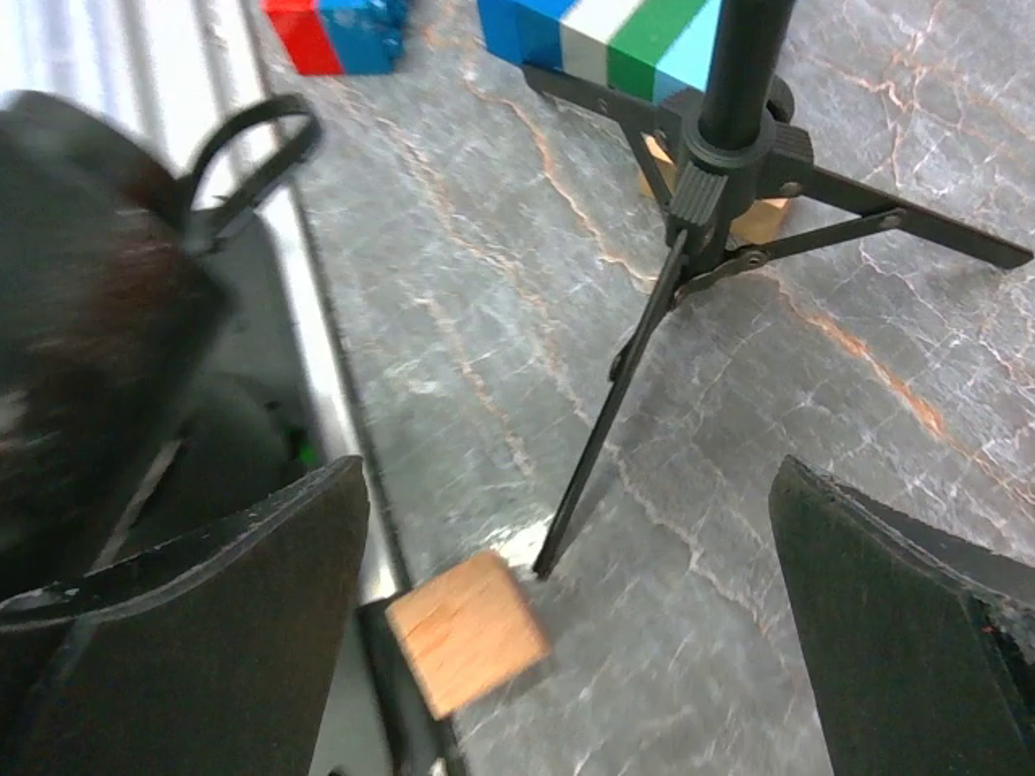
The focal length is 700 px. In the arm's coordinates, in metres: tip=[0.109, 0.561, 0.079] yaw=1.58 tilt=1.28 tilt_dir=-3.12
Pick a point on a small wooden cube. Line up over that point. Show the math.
Small wooden cube: pixel (468, 632)
Where the gripper would land: (575, 521)
Offset right in the picture ≈ -0.025 m
Offset up in the picture ≈ -0.032 m
Picture right, in the arm's axes = (cos(yaw), sin(yaw)) = (cos(1.58), sin(1.58)) = (-0.009, 1.000)
Picture up, in the arm's axes = (-sin(yaw), cos(yaw)) = (-1.000, -0.009)
Move = offset right × picture right + offset up × picture up = -0.025 × (-0.009, 1.000) + (-0.032) × (-1.000, -0.009) = (0.032, -0.025) m
New position = tip + move = (0.109, 0.561) + (0.032, -0.025) = (0.141, 0.536) m
Length of the move = √(0.032² + (-0.025)²) = 0.041 m
Lined up to begin with (within 0.02 m)? 0.041 ≥ 0.02, so no
